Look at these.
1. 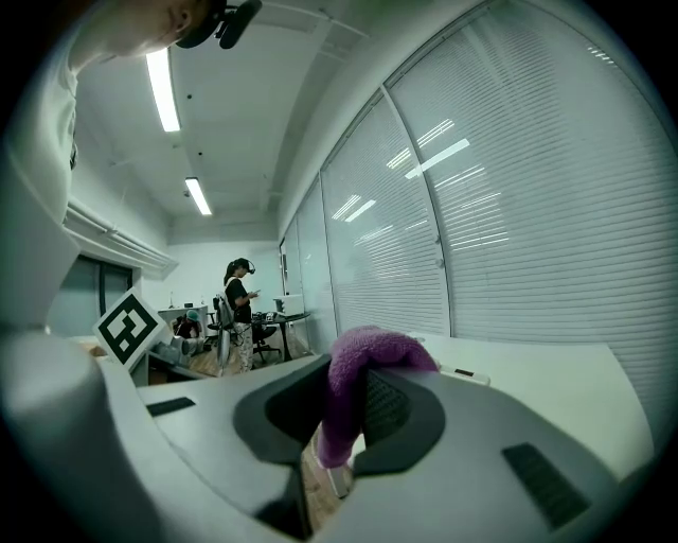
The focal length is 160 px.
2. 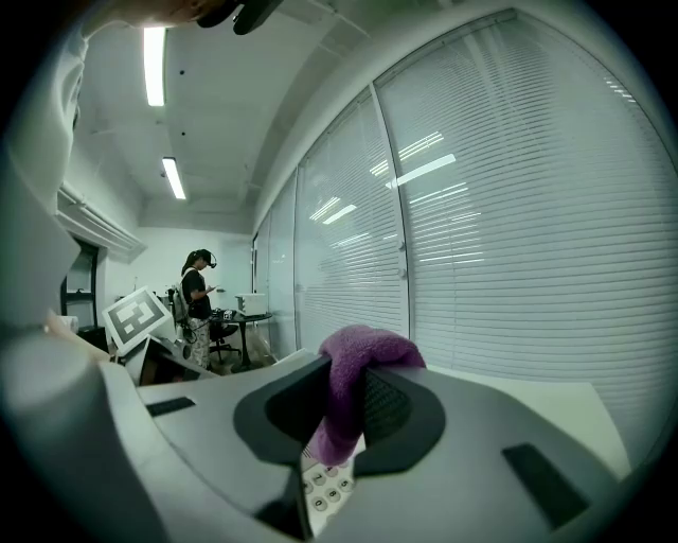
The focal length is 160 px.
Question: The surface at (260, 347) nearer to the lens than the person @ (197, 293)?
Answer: no

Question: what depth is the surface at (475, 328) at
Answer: 40 centimetres

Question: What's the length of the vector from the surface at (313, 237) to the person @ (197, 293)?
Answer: 134 centimetres

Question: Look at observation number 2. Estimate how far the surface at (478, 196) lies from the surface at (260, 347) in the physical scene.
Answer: 324 centimetres

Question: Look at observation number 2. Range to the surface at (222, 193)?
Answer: 331 centimetres

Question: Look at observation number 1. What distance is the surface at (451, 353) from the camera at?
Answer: 46 centimetres

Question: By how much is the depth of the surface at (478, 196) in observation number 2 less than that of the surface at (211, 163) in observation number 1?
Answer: 171 centimetres

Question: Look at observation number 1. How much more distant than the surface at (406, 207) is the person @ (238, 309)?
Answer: 82 centimetres

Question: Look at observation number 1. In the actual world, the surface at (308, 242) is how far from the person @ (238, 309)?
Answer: 120 centimetres

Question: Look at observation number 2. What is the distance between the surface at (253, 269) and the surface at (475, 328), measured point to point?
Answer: 441 centimetres

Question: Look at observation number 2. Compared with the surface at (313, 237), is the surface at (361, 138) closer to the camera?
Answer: yes

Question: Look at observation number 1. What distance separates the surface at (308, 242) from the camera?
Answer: 211 centimetres

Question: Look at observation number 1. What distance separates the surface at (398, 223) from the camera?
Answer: 82 centimetres

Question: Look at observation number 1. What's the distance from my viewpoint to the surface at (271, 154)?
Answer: 225 centimetres

